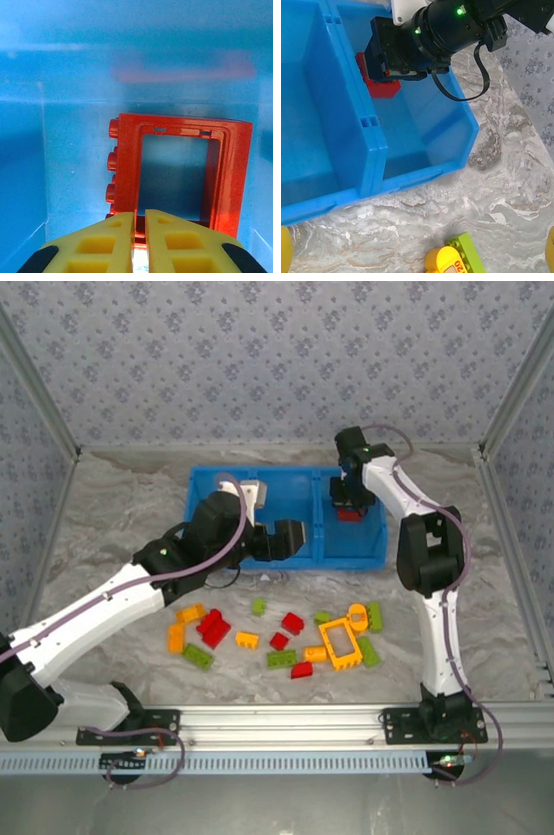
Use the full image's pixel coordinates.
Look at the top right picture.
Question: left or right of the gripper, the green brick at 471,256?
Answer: I'm going with right.

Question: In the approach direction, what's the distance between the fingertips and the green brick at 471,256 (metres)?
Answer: It's 0.200 metres.

